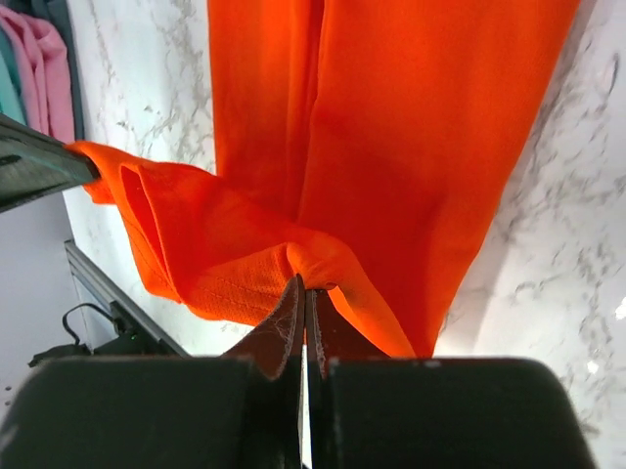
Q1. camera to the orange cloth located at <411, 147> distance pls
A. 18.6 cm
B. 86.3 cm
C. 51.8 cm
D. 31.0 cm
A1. A

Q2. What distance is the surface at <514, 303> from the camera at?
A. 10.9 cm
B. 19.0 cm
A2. B

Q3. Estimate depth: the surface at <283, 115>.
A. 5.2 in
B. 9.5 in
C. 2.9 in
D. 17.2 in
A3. B

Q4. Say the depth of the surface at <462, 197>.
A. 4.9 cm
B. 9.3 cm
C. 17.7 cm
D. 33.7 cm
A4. C

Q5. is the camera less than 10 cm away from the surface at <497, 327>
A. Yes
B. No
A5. B

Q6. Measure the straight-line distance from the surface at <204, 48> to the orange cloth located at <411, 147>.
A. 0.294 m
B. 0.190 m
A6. B

